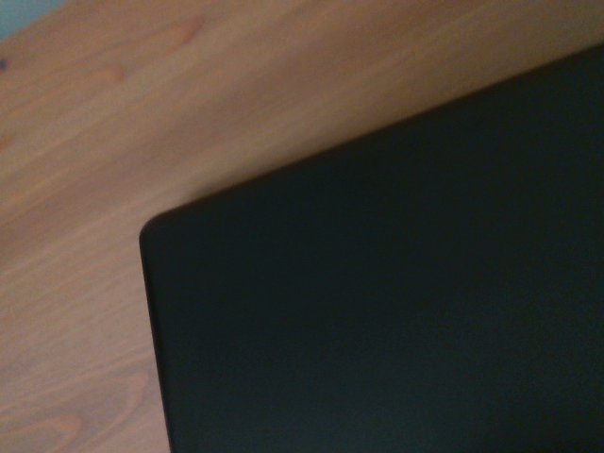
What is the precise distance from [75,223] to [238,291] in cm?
9.4

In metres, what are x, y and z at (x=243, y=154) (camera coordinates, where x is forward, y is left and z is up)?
(0.248, 0.026, 0.029)

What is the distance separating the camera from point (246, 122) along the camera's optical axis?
0.25 metres

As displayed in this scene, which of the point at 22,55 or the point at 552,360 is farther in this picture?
the point at 22,55

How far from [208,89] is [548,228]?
14.8cm

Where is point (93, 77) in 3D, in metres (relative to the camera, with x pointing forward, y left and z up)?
(0.255, 0.092, 0.063)

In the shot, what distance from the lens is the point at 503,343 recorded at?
186 millimetres

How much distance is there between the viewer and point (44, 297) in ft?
0.86

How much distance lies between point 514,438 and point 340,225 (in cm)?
8.9

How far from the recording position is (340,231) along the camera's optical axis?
205mm

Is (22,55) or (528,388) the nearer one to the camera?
(528,388)

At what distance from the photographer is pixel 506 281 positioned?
0.19 metres

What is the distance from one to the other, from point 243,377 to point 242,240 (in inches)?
1.96

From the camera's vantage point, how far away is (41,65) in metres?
0.26

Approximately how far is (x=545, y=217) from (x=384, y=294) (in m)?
0.06

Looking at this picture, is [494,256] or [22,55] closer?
[494,256]

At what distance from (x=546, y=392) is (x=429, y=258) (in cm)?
5.5

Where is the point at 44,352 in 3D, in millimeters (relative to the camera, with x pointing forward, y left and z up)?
(264, 118, -60)

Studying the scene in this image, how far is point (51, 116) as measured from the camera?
25.9 centimetres

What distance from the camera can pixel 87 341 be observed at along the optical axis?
261 mm

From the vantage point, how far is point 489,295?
189 millimetres
